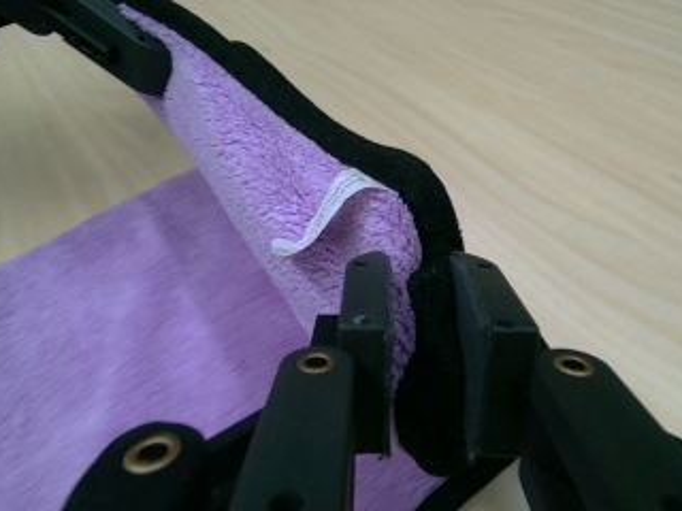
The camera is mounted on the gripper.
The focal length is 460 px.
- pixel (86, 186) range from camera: 269 mm.
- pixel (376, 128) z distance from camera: 264 mm.
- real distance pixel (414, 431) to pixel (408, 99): 230 mm.
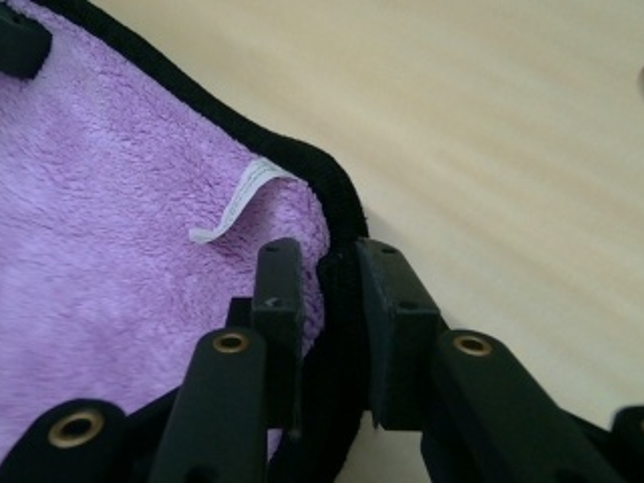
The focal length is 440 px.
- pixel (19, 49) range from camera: 139 mm.
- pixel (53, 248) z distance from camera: 129 mm.
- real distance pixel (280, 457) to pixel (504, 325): 82 mm.
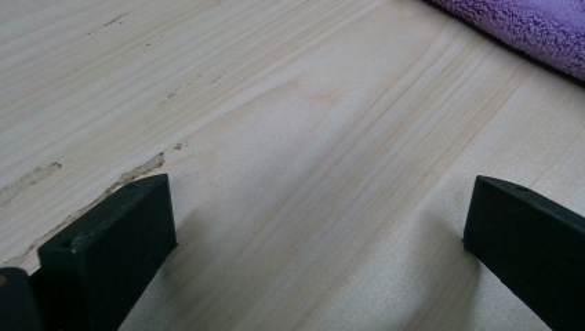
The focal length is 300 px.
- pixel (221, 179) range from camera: 107 mm.
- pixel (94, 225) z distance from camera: 60 mm.
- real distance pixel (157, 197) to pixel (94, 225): 18 mm.
